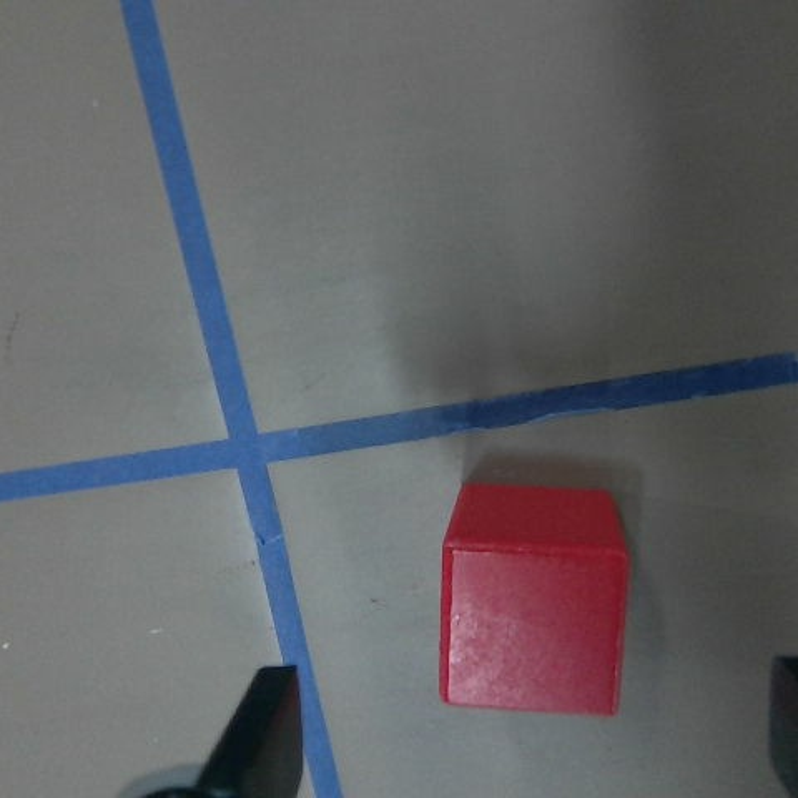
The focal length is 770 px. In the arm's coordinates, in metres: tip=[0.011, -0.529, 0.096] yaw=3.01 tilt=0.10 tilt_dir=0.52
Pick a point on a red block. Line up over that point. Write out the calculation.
Red block: pixel (534, 602)
Where the gripper would land: (531, 591)
Offset right in the picture ≈ 0.001 m
Offset up in the picture ≈ -0.003 m
Picture right, in the arm's axes = (cos(yaw), sin(yaw)) = (cos(3.01), sin(3.01)) = (-0.991, 0.131)
Picture up, in the arm's axes = (-sin(yaw), cos(yaw)) = (-0.131, -0.991)
Move = offset right · picture right + offset up · picture up = 0.001 · (-0.991, 0.131) + (-0.003) · (-0.131, -0.991) = (-0.001, 0.003) m
New position = tip + move = (0.011, -0.529) + (-0.001, 0.003) = (0.010, -0.526) m
Length of the move = √((-0.001)² + 0.003²) = 0.003 m
Lined up to begin with (within 0.02 m)? 0.003 < 0.02, so yes
